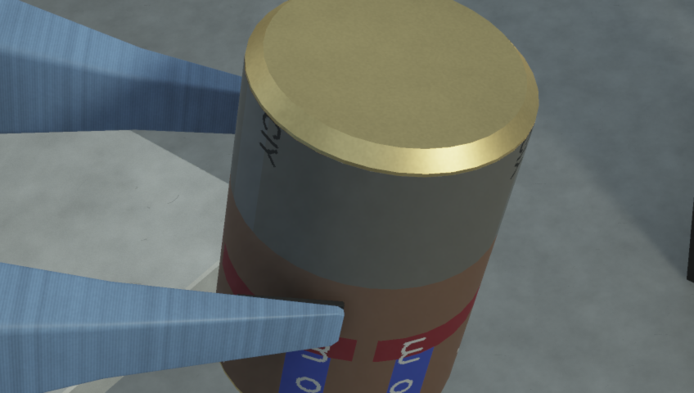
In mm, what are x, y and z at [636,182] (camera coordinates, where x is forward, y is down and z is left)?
(2051, -24, -478)

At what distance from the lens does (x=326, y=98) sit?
290 millimetres

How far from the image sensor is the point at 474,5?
8.122ft

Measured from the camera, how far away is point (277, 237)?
0.308 metres

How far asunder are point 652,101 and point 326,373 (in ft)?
6.407

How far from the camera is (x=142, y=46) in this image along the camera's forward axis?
2517 mm

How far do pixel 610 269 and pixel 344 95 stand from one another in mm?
1681

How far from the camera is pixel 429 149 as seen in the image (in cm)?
28.3

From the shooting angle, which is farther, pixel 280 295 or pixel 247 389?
pixel 247 389

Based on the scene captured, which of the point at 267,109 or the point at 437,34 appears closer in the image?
the point at 267,109

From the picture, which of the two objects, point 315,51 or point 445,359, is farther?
point 445,359

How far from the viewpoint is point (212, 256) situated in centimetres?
85.0

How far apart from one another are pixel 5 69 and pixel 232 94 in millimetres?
65

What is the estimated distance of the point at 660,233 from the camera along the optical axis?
195.9 centimetres

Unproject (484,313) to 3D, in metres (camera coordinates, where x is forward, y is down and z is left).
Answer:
(1.884, 0.178, -0.208)

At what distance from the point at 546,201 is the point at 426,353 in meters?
1.736

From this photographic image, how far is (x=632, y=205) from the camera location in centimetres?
201.2

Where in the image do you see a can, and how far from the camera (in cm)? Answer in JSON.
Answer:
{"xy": [372, 183], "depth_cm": 28.4}
